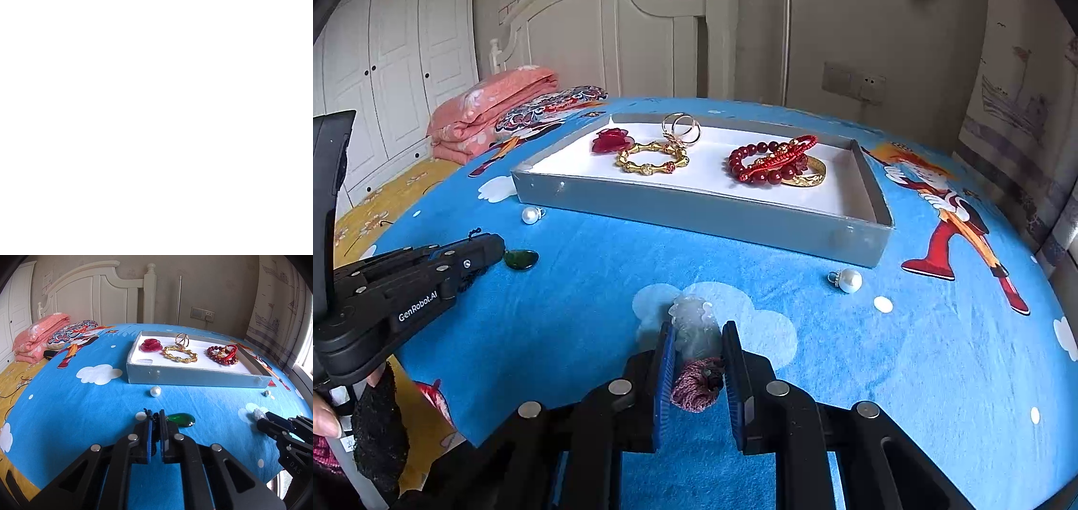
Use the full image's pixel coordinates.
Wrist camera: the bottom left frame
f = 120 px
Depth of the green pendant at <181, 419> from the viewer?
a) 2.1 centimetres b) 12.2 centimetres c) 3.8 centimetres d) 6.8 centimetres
b

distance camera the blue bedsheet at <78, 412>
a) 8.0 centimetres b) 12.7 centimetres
b

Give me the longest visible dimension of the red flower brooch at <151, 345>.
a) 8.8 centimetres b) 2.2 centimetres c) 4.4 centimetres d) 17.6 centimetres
c

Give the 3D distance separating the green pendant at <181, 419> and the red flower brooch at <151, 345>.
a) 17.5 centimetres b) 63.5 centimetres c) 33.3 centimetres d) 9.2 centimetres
a

